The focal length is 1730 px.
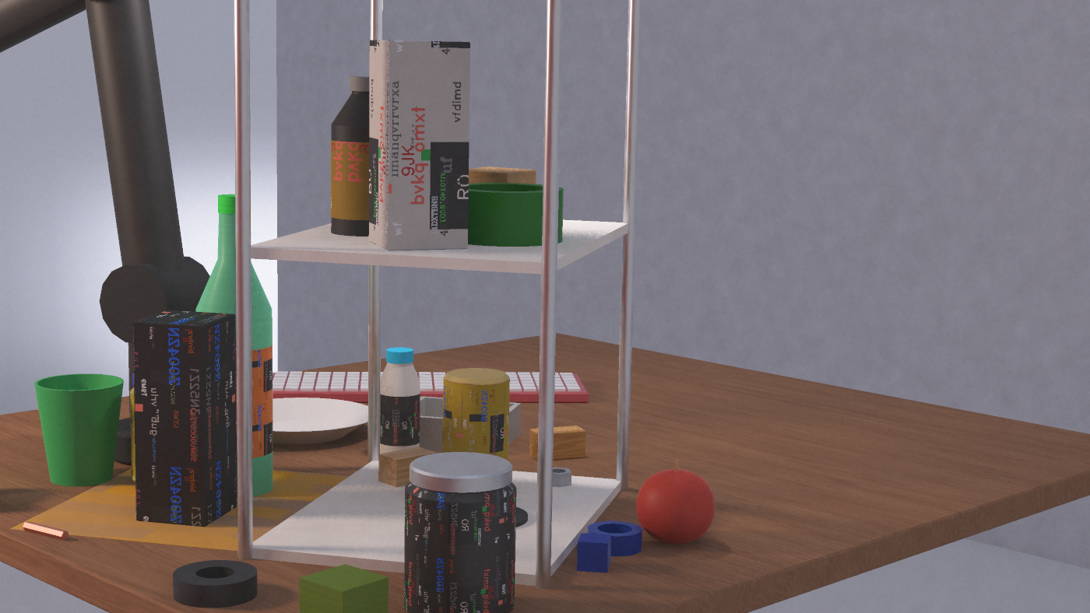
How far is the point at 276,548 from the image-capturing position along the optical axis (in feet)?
5.028

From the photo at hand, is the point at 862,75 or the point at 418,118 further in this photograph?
the point at 862,75

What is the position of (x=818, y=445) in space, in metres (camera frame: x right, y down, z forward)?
(0.319, 0.162, 2.012)

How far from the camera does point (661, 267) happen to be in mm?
5688

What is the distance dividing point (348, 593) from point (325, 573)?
1.72 inches

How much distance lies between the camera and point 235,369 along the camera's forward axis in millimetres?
1676

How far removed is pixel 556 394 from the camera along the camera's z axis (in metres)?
2.212

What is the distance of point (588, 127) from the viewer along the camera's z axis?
5.859 m

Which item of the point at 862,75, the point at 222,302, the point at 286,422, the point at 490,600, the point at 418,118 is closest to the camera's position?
the point at 490,600

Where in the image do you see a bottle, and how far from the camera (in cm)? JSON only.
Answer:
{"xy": [399, 402], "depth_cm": 189.4}

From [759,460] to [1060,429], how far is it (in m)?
0.436

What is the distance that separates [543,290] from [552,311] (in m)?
0.019

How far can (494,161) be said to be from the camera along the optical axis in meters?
6.196

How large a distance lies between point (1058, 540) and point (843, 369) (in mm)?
822

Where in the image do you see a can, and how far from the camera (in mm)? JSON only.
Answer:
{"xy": [476, 411], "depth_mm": 1689}

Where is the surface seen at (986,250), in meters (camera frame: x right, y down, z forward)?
(1.238, -0.158, 4.835)

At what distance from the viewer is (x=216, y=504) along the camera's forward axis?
1.651m

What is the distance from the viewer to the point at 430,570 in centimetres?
135.8

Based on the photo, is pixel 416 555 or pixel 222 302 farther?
pixel 222 302
